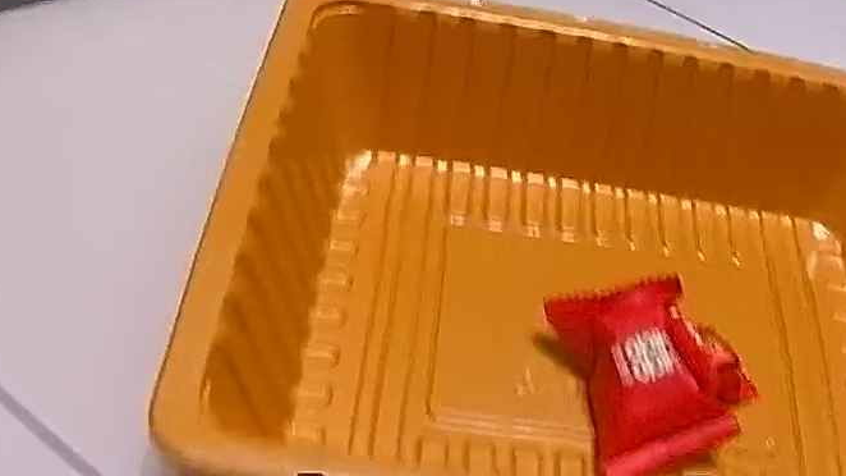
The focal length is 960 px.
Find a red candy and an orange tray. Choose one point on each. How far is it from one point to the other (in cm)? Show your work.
Red candy: pixel (663, 379), depth ≈ 30.7 cm
Orange tray: pixel (437, 165), depth ≈ 39.5 cm
Gap in the image plane ≈ 11.2 cm
Depth gap = 39.5 - 30.7 = 8.8 cm
Distance = √(gap in the image plane² + depth gap²) = √(11.2² + 8.8²) = 14.2 cm
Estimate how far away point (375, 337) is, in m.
0.337
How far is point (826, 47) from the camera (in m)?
0.523
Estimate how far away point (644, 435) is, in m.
0.308
